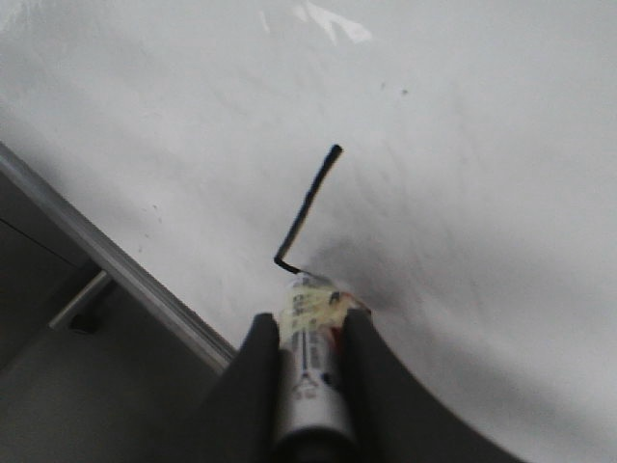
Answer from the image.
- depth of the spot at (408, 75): 15.3 centimeters
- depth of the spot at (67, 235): 28.9 centimeters
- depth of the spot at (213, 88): 20.0 centimeters
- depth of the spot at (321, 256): 19.1 centimeters
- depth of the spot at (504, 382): 16.1 centimeters
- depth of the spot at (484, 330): 16.0 centimeters
